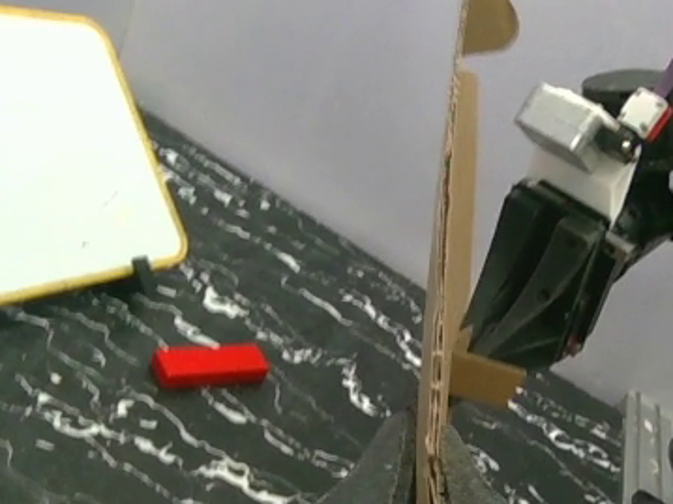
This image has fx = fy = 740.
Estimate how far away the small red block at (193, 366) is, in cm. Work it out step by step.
Actual size ≈ 8.7 cm
Edges: (154, 368), (267, 364)
Size in pixels = √((267 - 154)² + (368 - 364)²) = 113 px
Depth = focal length × actual size / size in pixels = 740 × 8.7 / 113 = 57.0 cm
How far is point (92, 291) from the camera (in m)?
0.572
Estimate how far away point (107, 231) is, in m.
0.565
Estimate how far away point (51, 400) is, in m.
0.477
